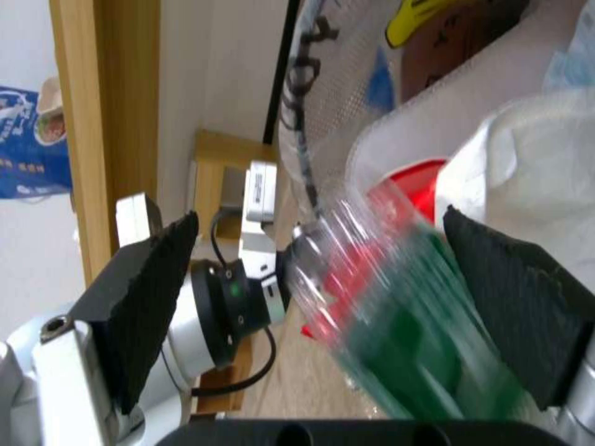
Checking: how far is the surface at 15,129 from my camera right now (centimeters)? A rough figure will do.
64cm

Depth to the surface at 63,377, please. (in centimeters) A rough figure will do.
7cm

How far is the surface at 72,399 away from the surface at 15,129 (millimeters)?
806mm

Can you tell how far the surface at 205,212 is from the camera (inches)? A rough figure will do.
54in

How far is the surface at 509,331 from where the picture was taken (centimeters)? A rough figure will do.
9cm

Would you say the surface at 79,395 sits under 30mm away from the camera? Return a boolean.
false

